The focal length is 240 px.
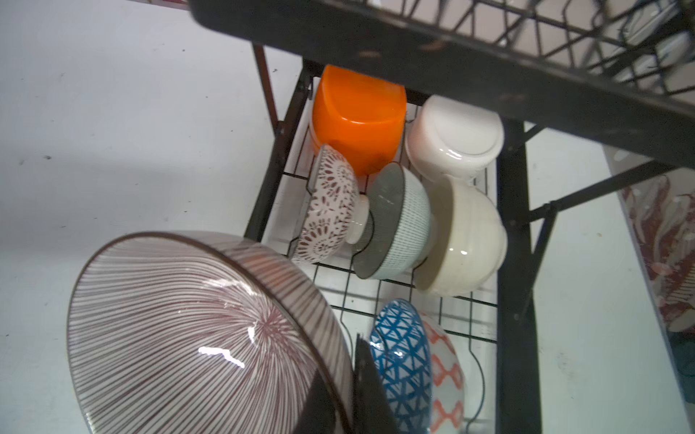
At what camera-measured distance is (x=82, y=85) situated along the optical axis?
31.9 cm

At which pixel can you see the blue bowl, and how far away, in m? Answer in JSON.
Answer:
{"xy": [400, 361], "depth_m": 0.175}

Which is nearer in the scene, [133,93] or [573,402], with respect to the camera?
[573,402]

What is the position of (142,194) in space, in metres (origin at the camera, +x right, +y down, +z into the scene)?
(-0.240, -0.021, 0.287)

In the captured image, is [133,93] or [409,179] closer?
[409,179]

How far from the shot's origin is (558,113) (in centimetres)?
7.6

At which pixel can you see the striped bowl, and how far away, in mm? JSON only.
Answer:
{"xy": [196, 330], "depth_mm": 121}

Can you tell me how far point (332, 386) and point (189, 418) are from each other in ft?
0.33

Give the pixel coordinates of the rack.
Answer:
(513, 225)

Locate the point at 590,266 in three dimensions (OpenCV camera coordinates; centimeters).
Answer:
(33.6, 6.8, 33.5)

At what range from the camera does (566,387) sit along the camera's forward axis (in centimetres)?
28.2

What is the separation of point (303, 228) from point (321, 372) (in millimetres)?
132

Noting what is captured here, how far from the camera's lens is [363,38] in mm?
67

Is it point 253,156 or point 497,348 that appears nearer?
point 497,348

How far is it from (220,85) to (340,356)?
1.275 feet

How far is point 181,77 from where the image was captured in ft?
1.12

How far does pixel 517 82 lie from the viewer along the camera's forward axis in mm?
70

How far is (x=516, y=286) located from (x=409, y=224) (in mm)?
148

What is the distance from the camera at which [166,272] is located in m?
0.10

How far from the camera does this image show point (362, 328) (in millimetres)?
271
